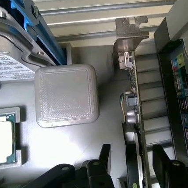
For this photo, is the slatted table @ (102, 3) or the silver end bracket @ (130, 33) closer to the camera?
Answer: The silver end bracket.
How far is the slatted table @ (102, 3) to the gpu @ (132, 108)? Roughly is fine.
Answer: Approximately 17 cm.
What would you say the width of the grey square block @ (67, 96) is? Roughly is fine.
Answer: Approximately 3 cm.
How far off is the gpu @ (132, 108) from whoever took this picture? Roughly is fine.
Answer: Approximately 14 cm.
Guess how far the grey square block @ (67, 96) is from the lens. Roughly is fine.
Answer: Approximately 8 cm.
